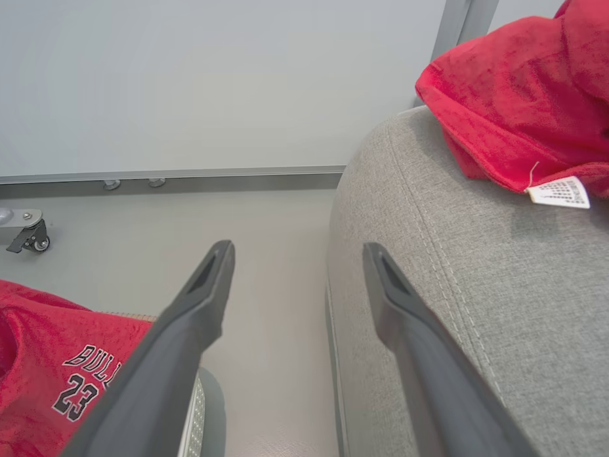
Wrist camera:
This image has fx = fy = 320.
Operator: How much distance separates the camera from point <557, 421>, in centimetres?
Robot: That's 13.8 cm.
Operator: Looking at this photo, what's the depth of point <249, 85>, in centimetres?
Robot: 55.1 cm.
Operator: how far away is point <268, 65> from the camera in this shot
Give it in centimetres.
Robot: It's about 53.0 cm away.
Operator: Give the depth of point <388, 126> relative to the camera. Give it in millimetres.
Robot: About 327 mm from the camera.
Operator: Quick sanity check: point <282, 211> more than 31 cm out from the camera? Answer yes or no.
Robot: Yes
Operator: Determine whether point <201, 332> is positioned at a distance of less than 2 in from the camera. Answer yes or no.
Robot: No
